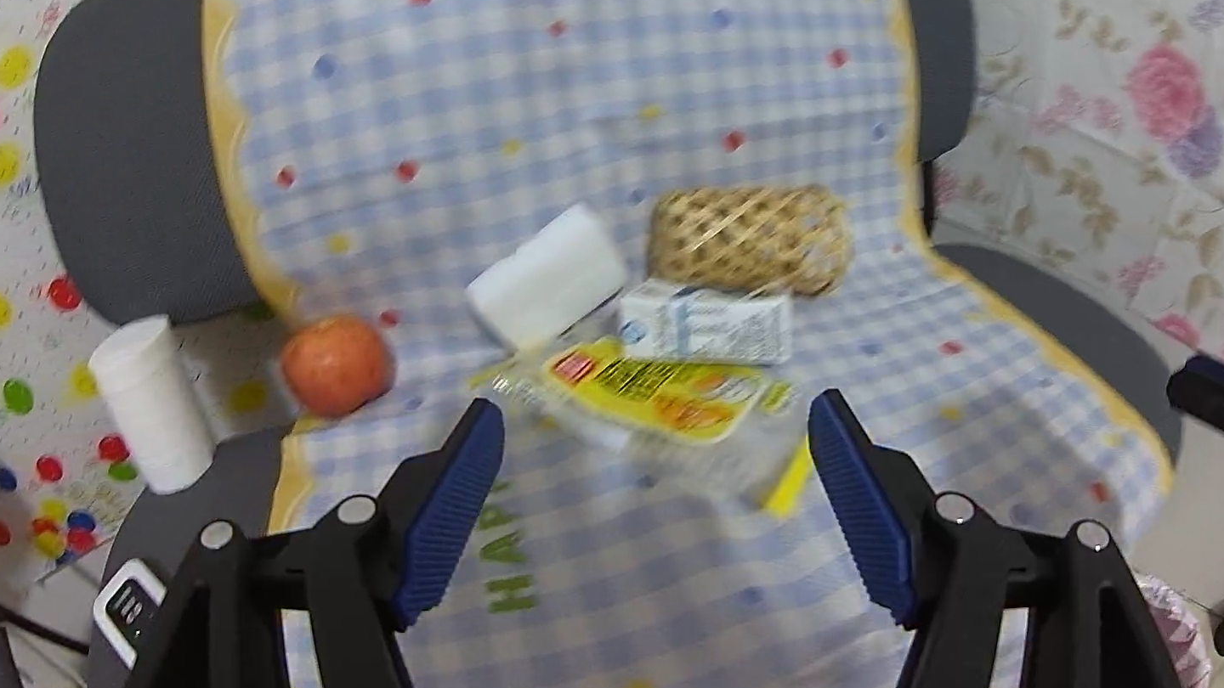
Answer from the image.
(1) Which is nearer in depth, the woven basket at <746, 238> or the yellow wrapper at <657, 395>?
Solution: That's the yellow wrapper.
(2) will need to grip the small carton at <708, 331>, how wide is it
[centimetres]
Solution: Maybe 4.6 centimetres.
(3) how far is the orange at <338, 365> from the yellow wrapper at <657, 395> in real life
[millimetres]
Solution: Best guess: 210 millimetres.
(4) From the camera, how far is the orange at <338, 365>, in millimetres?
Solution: About 297 millimetres.
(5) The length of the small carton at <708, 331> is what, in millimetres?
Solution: Around 110 millimetres, longest side.
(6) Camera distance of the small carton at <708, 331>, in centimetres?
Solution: About 32.1 centimetres.
